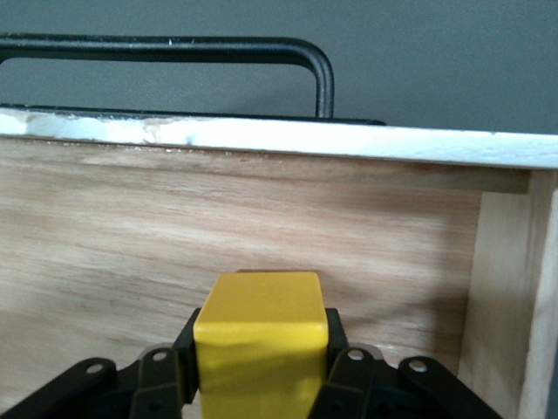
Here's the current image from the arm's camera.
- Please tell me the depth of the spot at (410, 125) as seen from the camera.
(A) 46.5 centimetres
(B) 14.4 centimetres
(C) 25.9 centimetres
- (C) 25.9 centimetres
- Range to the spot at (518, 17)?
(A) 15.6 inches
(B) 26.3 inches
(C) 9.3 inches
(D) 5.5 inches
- (C) 9.3 inches
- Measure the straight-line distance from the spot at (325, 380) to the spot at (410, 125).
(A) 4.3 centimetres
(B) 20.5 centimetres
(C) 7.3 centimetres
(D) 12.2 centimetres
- (B) 20.5 centimetres
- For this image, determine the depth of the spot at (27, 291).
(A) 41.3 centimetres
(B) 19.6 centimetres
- (B) 19.6 centimetres
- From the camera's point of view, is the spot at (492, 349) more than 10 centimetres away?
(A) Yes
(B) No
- (A) Yes
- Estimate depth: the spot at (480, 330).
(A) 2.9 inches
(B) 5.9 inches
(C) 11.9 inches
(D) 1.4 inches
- (B) 5.9 inches
